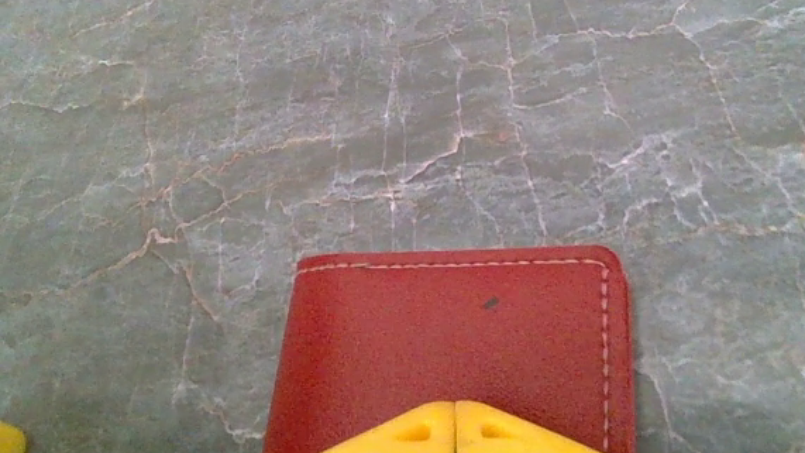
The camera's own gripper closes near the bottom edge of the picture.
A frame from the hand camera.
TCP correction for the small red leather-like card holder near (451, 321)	0.1 cm left, then 0.8 cm up
